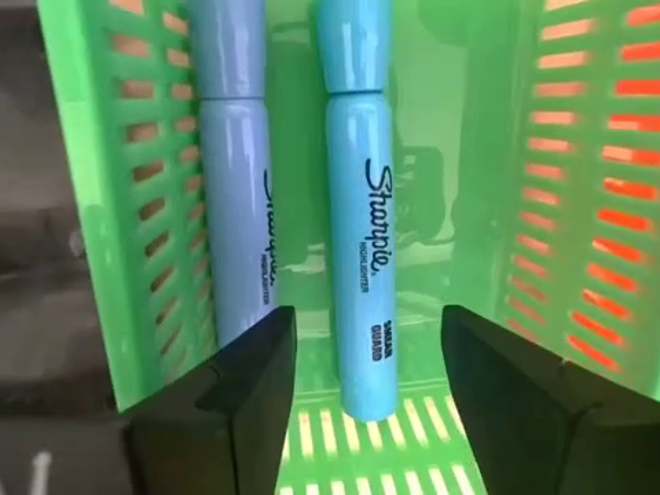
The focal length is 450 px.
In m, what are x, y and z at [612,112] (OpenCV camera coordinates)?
(0.064, -0.031, 0.100)

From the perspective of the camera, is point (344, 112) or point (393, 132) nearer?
point (344, 112)

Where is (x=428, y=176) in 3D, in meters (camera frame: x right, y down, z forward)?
(0.029, -0.021, 0.129)

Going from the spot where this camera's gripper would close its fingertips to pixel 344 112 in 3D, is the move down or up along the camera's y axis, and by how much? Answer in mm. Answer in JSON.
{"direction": "up", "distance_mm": 51}

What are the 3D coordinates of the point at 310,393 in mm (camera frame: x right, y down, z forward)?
(-7, 49, 149)

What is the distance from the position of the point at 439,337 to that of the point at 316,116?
8.2 centimetres

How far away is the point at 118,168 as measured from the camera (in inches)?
2.69

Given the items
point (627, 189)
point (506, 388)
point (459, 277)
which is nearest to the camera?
point (506, 388)

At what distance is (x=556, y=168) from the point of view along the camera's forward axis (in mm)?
118

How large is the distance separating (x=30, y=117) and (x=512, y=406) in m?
0.124

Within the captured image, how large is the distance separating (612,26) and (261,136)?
82 millimetres

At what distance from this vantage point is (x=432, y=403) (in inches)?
5.90

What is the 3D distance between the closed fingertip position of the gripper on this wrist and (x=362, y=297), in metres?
0.010

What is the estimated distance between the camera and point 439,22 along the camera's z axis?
115 mm

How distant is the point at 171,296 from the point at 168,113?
37mm

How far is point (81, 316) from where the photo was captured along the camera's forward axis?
127mm

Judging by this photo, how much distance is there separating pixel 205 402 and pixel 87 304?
0.275 feet

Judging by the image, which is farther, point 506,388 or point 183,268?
point 183,268

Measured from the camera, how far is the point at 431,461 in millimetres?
131

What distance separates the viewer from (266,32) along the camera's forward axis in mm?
110

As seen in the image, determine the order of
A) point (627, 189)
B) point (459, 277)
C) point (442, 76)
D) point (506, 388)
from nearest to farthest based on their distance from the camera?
1. point (506, 388)
2. point (627, 189)
3. point (442, 76)
4. point (459, 277)

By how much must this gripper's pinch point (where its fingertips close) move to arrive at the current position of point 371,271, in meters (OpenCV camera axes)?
(0.000, -0.014, 0.005)

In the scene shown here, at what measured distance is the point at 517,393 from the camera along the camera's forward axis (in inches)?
2.80

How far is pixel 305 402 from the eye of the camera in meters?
0.148

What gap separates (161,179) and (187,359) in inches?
1.65

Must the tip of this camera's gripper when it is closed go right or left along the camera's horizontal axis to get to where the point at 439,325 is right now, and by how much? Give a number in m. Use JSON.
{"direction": "right", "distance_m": 0.026}

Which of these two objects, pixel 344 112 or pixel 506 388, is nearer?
pixel 506 388
